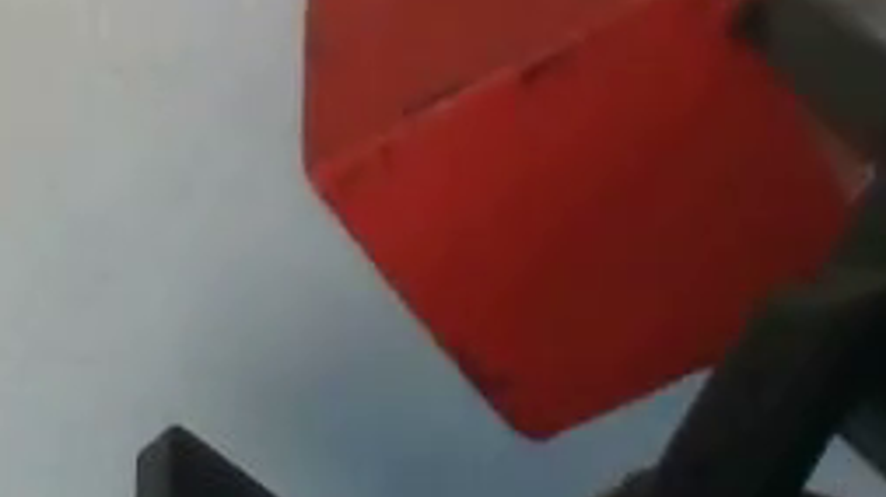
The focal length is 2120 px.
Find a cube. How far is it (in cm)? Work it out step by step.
Location: (569, 85)
Edge pixels: (356, 240), (737, 16)
Apparent size = sqrt((737 - 356)^2 + (240 - 16)^2) = 442 px
Physical size: about 4.6 cm
Distance = focal length * physical size / apparent size = 2120 * 4.6 / 442 = 22.1 cm
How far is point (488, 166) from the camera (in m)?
0.22
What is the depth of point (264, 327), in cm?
31.0
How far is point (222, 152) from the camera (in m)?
0.29
